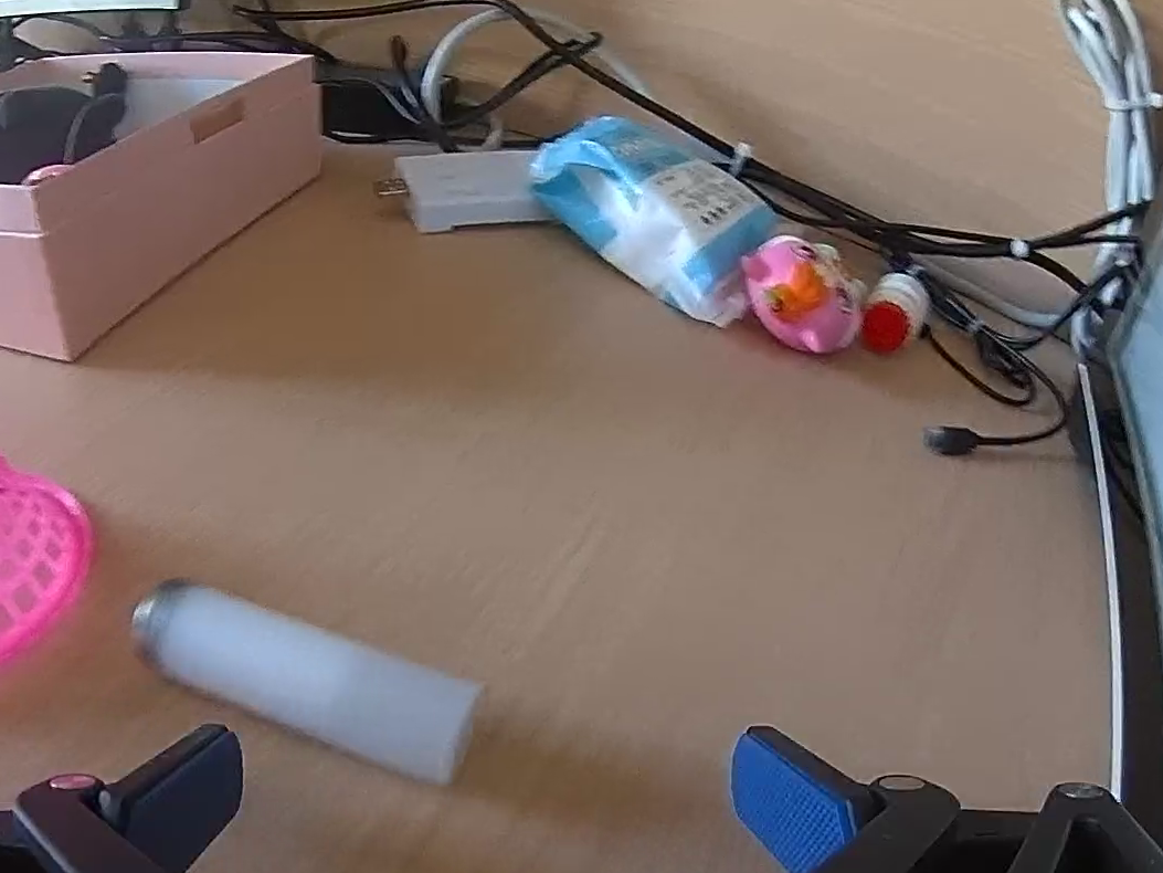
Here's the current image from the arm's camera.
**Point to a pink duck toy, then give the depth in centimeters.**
(800, 298), 28.4 cm

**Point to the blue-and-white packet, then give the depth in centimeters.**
(640, 210), 31.4 cm

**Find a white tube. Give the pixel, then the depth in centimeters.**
(308, 680), 16.4 cm

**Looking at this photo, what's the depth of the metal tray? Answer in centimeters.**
no metal tray in this image

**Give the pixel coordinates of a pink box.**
(65, 238)

